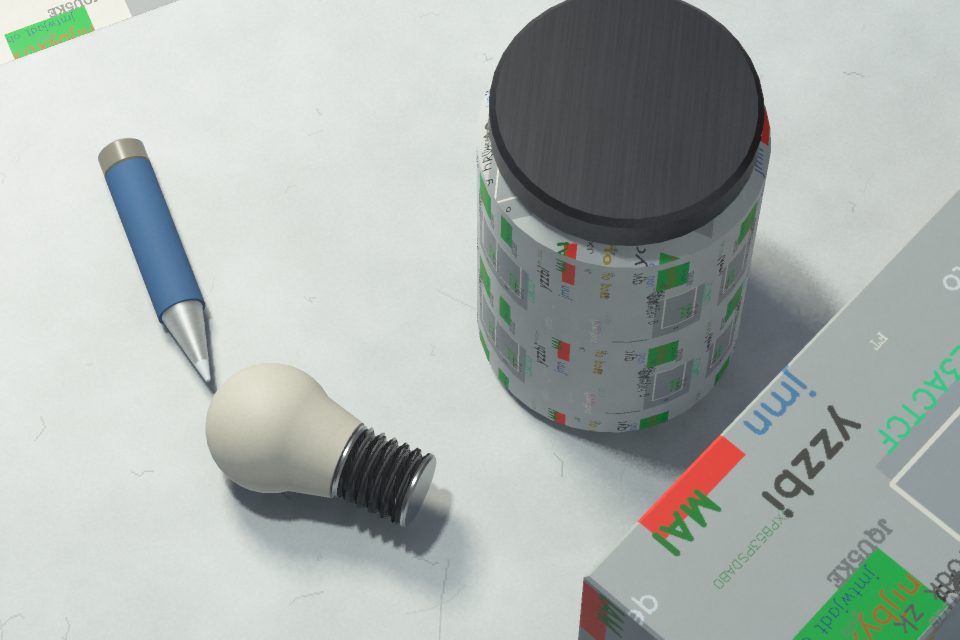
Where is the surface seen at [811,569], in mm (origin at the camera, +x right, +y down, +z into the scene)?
(69, 52, 623)

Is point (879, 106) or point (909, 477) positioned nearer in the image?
point (909, 477)

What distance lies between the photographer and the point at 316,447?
938 millimetres

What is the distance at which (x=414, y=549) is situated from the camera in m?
0.961

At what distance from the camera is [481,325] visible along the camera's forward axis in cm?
97.4

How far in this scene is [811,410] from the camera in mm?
639

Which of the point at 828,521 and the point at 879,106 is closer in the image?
the point at 828,521

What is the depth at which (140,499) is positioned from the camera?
0.968 m

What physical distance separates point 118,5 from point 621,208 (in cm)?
27.2

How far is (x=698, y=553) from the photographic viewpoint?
0.624 metres

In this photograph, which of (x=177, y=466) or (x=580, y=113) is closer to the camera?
(x=580, y=113)

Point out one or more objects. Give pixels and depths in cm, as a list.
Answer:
- marker (156, 246): 99.1 cm
- jar (617, 209): 85.2 cm

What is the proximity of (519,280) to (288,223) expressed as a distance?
0.137m

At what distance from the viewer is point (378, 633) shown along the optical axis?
948 millimetres

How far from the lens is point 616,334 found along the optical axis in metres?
0.907

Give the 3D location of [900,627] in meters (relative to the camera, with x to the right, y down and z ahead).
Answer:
(0.087, 0.064, 0.617)

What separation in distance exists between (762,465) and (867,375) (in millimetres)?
32

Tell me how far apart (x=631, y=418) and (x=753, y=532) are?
0.338m
